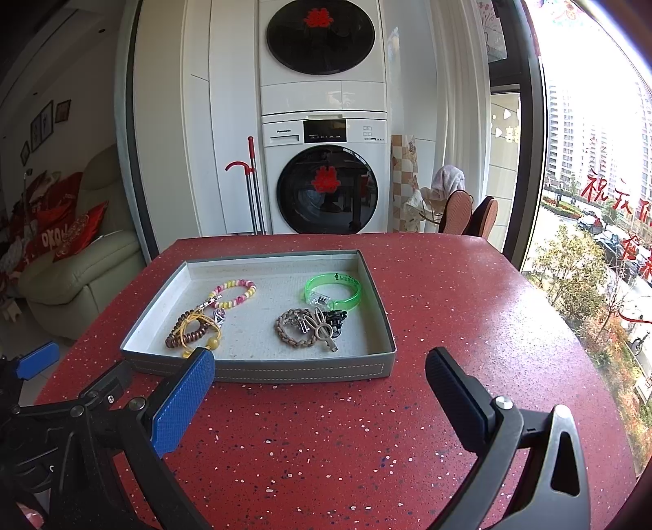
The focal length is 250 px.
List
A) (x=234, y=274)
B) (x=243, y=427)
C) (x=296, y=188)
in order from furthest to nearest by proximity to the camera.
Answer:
(x=296, y=188) → (x=234, y=274) → (x=243, y=427)

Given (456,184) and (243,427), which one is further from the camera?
(456,184)

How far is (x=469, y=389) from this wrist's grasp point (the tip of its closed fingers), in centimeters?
8.0

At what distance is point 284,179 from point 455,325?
1072mm

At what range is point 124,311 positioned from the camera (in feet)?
1.069

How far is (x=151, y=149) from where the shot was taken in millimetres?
771

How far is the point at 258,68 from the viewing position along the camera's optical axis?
0.838 m

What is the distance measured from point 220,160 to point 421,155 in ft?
3.480

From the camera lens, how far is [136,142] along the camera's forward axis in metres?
0.744

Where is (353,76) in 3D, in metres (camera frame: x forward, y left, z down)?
(0.860, -0.157, -0.920)

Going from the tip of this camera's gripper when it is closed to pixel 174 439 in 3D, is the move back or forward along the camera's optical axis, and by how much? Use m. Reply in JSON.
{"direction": "back", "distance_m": 0.069}

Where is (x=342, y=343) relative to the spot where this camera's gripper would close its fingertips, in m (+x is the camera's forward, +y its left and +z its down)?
(0.133, -0.023, 0.033)

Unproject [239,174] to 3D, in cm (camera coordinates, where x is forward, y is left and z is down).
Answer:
(114.5, 40.0, -52.3)

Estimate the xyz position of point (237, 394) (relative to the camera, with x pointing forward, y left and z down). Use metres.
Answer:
(0.211, 0.077, 0.110)

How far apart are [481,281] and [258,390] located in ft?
1.202

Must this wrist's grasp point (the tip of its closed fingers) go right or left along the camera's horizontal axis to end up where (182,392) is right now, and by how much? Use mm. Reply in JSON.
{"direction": "left", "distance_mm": 49}

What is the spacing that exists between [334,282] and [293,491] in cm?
27.5

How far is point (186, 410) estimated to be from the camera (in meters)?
0.072

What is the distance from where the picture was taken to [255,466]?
15.0 cm

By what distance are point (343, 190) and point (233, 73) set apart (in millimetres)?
841

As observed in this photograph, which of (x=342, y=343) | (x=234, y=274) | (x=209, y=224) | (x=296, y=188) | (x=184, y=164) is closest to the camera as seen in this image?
(x=342, y=343)

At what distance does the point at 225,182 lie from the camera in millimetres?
1164

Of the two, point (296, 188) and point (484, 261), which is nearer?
point (484, 261)

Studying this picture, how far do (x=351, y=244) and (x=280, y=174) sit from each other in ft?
2.670

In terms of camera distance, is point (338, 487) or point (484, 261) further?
point (484, 261)

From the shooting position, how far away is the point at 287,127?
1004 mm

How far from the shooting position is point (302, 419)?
18.9 cm
